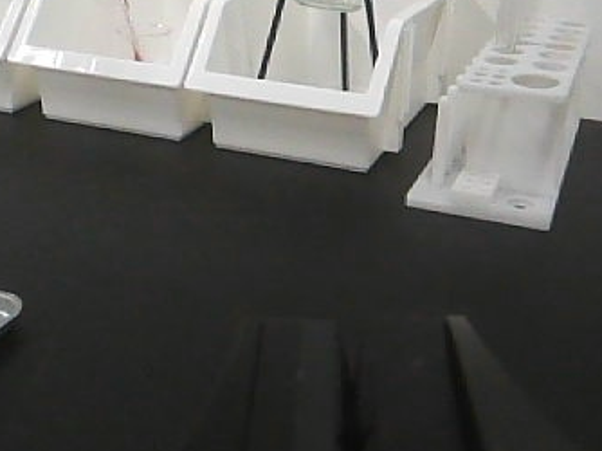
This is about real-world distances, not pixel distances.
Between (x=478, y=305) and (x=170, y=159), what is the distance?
0.281 meters

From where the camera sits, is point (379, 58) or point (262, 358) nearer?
point (262, 358)

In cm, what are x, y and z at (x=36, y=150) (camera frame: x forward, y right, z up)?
(69.2, -20.0, 5.8)

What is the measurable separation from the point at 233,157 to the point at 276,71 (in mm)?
98

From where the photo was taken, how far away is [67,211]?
593 millimetres

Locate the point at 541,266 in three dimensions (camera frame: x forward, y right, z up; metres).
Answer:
(0.528, 0.143, -0.024)

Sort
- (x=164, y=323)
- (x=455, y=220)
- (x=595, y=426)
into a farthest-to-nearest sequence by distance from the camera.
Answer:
(x=455, y=220), (x=164, y=323), (x=595, y=426)

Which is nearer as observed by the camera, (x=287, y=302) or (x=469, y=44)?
(x=287, y=302)

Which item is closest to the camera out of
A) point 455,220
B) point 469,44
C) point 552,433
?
point 552,433

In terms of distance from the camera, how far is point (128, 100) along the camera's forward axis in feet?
2.414

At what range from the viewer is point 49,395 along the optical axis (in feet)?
1.360

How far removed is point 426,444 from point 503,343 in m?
0.380

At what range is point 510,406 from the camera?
0.316 ft

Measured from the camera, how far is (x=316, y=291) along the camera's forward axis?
50.2 centimetres

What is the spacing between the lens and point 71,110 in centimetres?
75.1

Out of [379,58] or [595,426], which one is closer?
[595,426]

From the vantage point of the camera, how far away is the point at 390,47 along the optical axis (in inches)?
25.28

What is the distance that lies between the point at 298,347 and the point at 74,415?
0.317 metres

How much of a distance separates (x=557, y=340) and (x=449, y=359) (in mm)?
374

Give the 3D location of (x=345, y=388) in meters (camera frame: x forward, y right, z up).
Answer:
(0.099, 0.005, -0.018)

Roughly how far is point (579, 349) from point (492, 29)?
0.416 metres

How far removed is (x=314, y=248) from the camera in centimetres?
54.6

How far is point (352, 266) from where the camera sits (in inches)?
20.76
